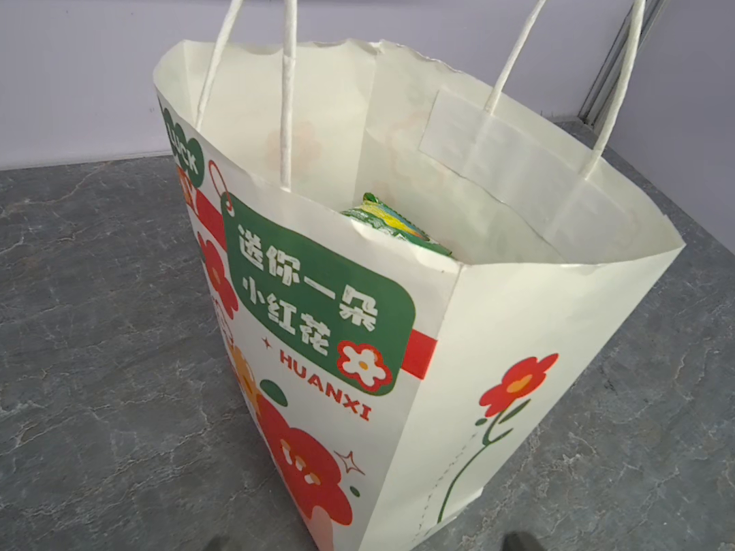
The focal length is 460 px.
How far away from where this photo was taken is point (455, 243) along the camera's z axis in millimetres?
319

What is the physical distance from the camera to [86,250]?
487mm

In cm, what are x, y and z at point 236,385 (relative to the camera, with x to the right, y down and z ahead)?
(-11.9, 9.4, 41.0)

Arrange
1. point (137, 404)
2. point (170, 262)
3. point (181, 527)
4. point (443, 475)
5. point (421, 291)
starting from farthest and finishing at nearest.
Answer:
point (170, 262) > point (137, 404) > point (181, 527) > point (443, 475) > point (421, 291)

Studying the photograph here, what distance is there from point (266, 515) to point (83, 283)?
289 mm

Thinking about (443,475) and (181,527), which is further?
(181,527)

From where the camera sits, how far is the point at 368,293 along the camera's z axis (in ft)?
0.551

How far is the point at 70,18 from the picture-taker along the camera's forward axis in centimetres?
51.2

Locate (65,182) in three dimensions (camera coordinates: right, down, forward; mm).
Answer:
(-362, -103, 552)

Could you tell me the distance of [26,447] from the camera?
0.348 m

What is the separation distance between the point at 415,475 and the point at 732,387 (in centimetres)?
46.6

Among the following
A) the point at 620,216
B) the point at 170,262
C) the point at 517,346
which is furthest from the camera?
the point at 170,262

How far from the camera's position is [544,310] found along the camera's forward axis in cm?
17.1

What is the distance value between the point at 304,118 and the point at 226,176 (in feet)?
0.404

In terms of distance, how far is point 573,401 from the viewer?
45.7cm

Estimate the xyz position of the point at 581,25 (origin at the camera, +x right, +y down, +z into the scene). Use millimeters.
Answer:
(361, -392, 802)

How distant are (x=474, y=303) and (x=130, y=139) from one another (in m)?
0.599

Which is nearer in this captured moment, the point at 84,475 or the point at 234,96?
the point at 234,96

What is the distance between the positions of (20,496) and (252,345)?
24.5 cm

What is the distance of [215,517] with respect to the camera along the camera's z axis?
0.336 metres

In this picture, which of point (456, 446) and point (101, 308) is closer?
point (456, 446)

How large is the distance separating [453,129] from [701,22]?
28.56 inches

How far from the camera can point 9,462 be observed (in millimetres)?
339
